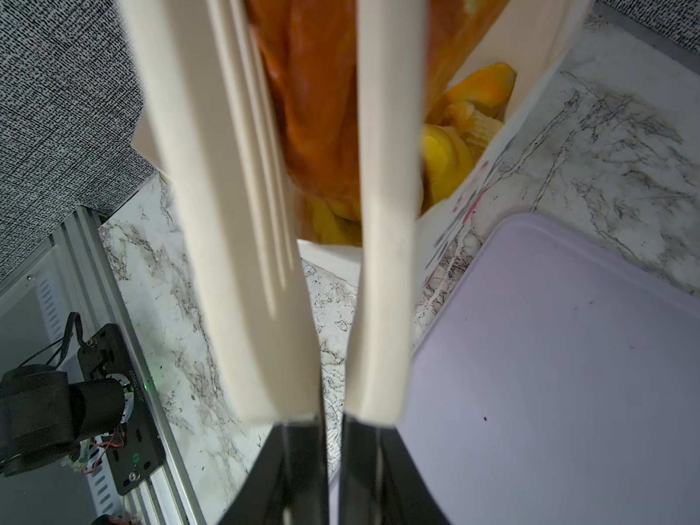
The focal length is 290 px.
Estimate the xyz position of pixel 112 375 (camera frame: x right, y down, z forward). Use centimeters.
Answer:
(-31.9, 14.1, 38.4)

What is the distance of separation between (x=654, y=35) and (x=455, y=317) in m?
0.37

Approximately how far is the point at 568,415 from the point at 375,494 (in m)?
0.30

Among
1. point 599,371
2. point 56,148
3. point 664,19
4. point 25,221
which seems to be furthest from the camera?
point 25,221

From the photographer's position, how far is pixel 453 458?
0.29 meters

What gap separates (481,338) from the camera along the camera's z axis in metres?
0.30

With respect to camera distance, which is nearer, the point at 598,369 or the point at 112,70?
the point at 598,369

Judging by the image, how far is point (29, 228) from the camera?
459 millimetres

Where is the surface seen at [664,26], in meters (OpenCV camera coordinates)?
(0.353, -0.248, 0.339)

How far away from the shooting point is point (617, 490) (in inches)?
10.44

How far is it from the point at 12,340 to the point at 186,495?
397 mm

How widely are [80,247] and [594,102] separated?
74.2 cm

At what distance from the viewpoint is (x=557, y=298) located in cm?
29.8

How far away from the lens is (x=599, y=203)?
31.0 centimetres

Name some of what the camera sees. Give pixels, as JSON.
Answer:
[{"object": "orange-brown fake bread", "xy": [315, 114]}]

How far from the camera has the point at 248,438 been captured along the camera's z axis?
1.137 feet

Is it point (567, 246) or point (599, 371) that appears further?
point (567, 246)

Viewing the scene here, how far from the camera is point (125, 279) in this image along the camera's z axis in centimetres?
43.2
